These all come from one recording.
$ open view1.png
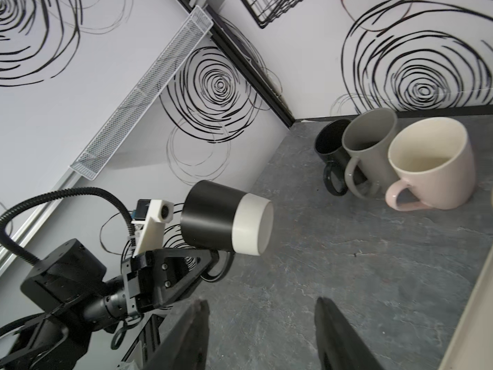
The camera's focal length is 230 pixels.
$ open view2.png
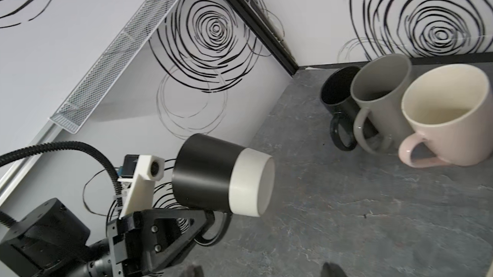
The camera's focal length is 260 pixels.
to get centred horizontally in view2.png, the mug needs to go left.
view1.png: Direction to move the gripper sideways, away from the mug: left.
